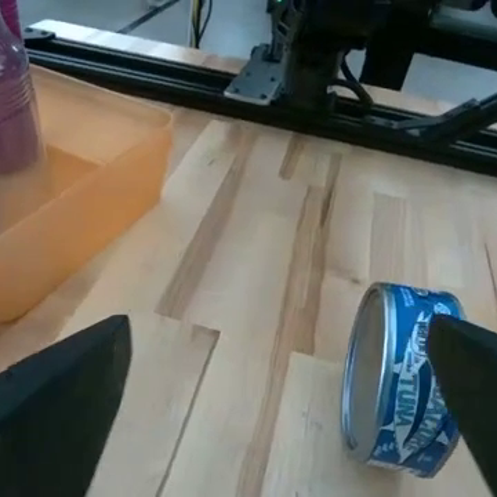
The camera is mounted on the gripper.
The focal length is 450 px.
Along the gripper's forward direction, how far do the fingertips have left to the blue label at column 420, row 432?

1.6 in ahead.

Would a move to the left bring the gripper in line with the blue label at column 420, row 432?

Nope

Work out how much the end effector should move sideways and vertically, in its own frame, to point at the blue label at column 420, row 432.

The gripper should go 2.3 in to the right and 2.7 in down.

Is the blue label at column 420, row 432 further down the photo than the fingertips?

Yep.

